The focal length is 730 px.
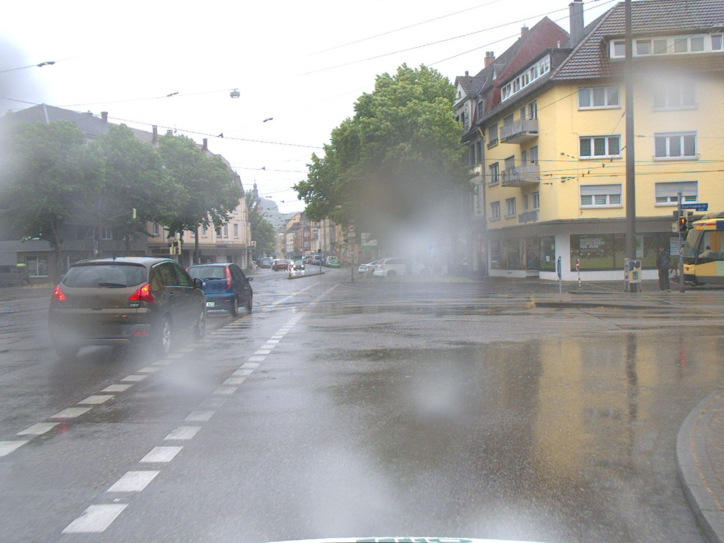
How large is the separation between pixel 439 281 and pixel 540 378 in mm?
38435

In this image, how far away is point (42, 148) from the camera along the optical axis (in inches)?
2332

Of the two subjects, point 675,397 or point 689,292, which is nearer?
point 675,397

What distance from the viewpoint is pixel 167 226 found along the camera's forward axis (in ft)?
240

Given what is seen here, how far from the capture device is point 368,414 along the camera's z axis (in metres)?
7.62

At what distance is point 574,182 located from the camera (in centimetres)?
4283

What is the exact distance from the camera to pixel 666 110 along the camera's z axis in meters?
42.1

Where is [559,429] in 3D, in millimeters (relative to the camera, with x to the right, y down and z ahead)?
(1858, 1415, 6851)

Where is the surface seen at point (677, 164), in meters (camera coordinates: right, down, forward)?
(18.27, -5.91, 41.97)

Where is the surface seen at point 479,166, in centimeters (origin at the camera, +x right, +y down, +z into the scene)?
(947, -806, 5875)

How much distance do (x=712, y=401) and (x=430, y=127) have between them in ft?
138

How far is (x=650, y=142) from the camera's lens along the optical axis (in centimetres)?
4215

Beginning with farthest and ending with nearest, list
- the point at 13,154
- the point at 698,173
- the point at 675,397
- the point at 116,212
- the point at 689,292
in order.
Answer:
the point at 116,212 → the point at 13,154 → the point at 698,173 → the point at 689,292 → the point at 675,397

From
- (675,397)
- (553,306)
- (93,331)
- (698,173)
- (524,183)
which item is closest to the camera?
(675,397)

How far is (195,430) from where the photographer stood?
6.85m

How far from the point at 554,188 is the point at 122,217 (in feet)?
147

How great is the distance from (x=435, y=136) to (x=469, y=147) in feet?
47.1

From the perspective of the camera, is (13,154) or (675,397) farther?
(13,154)

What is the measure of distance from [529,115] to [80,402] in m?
41.0

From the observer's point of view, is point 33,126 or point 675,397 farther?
point 33,126

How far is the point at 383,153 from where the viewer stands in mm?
49053

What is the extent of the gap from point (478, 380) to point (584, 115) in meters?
36.5

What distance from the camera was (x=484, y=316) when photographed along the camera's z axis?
61.2 feet
